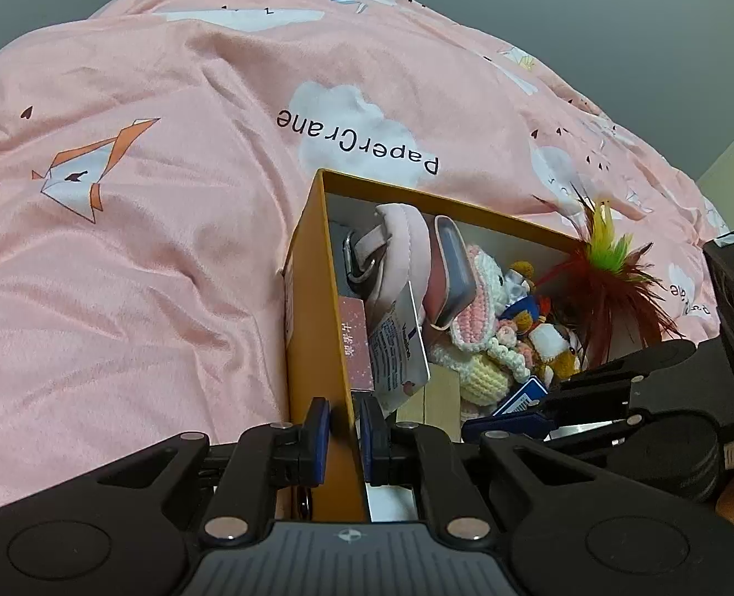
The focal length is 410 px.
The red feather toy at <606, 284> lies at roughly 11.5 in from the camera.
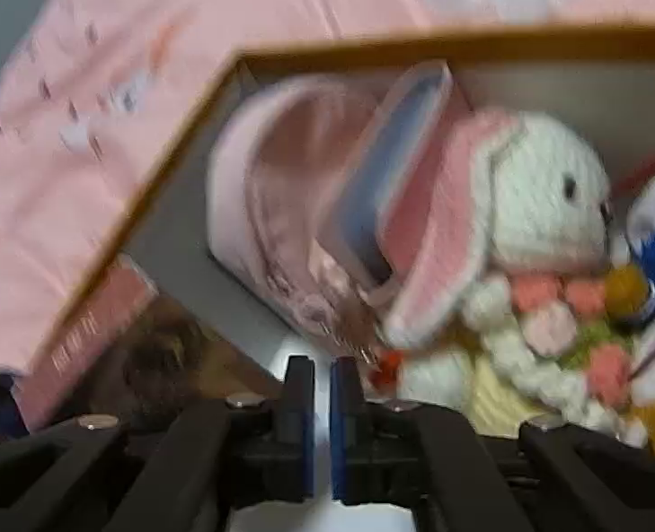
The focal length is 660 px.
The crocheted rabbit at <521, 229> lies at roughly 7.3 in from the camera.
